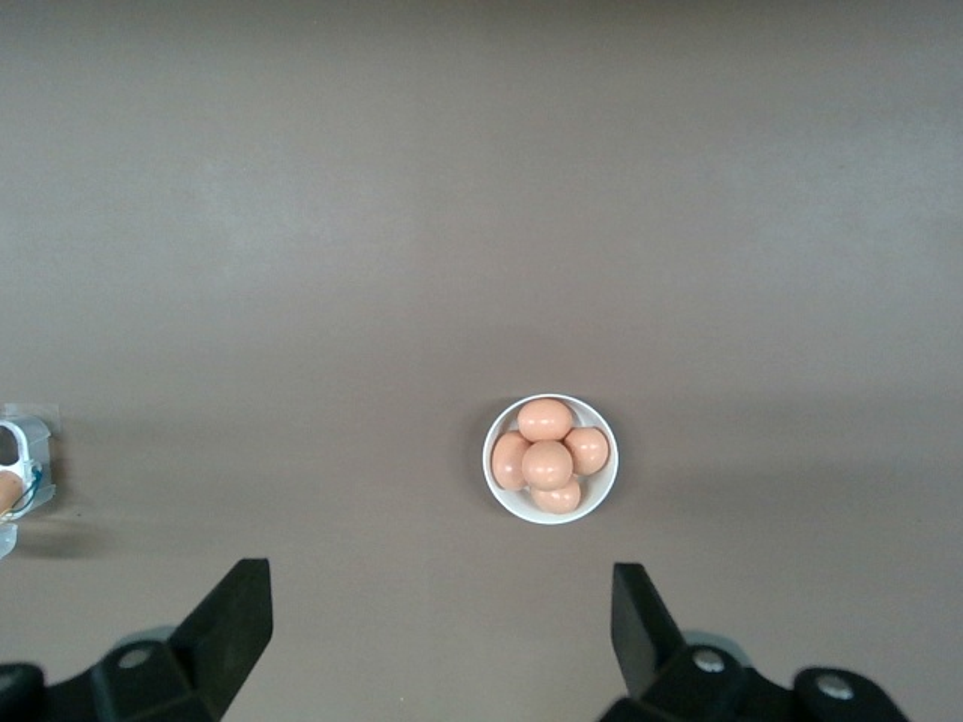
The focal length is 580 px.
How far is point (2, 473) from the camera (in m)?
0.556
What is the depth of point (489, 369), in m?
0.555
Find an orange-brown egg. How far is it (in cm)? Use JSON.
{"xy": [509, 450], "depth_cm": 52.8}
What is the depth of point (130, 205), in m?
0.552
